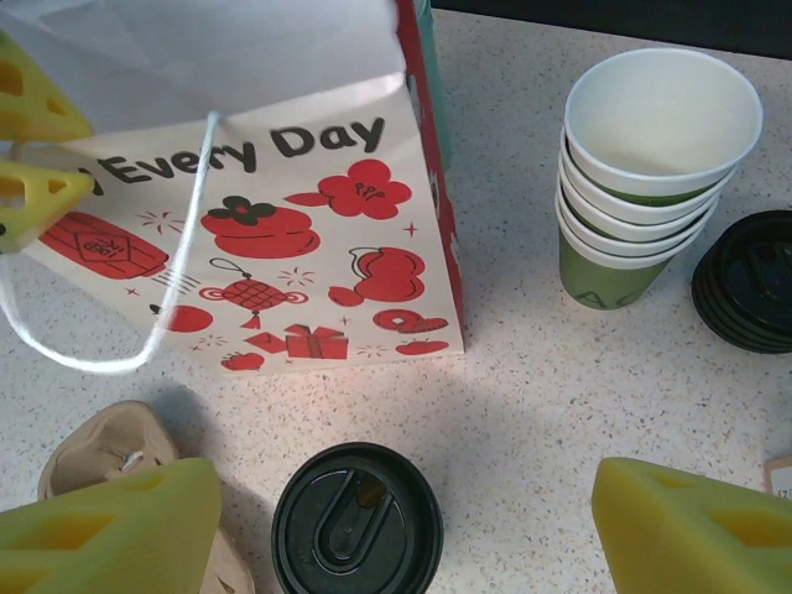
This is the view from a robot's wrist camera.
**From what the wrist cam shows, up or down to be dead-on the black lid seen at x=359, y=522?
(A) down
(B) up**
(A) down

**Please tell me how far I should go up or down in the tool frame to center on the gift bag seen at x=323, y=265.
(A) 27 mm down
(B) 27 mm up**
(A) 27 mm down

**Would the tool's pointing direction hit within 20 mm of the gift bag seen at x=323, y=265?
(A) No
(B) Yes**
(A) No

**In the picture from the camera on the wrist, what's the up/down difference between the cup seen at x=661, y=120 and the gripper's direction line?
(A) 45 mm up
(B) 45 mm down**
(A) 45 mm up

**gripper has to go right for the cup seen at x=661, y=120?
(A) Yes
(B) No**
(A) Yes

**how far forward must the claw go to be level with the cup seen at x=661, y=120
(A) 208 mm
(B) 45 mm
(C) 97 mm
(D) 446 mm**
(A) 208 mm

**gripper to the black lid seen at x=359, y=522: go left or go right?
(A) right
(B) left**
(B) left

